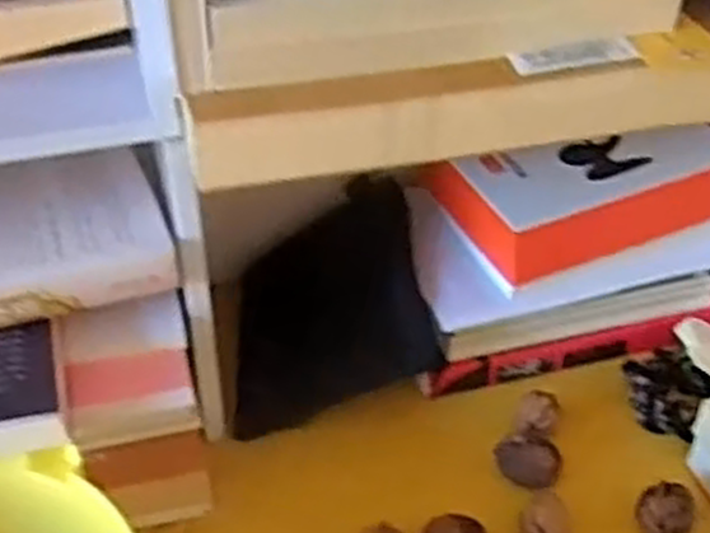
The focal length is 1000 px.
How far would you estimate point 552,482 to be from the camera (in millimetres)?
589

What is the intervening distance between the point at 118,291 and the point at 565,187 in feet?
0.921

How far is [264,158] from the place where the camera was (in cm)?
46.4

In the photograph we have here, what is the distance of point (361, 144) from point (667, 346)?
30.1 cm

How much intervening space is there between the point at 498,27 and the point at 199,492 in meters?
0.311

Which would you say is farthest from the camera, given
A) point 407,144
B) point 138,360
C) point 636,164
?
point 636,164

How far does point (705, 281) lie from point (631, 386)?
0.326 feet

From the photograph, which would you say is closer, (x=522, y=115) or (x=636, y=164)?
(x=522, y=115)

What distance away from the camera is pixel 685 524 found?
0.544 metres

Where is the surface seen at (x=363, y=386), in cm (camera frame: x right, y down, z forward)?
(0.5, 7.8, 64.9)

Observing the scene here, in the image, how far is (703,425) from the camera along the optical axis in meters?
0.596

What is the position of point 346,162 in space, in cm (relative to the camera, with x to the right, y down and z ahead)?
(-0.4, -4.8, 47.4)

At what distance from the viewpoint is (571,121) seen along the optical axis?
518 mm

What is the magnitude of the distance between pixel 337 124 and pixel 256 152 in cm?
3.9

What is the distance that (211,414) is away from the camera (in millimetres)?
621

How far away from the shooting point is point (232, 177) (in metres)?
0.466

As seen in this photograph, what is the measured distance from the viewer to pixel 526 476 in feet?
1.938

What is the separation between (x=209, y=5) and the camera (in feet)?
1.499

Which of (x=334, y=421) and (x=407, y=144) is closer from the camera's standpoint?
(x=407, y=144)

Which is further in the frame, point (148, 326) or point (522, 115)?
point (148, 326)

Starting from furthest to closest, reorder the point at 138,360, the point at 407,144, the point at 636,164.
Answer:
the point at 636,164
the point at 138,360
the point at 407,144

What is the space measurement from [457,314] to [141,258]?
0.198 m

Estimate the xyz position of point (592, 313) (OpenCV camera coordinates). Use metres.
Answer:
(0.161, 0.032, 0.672)
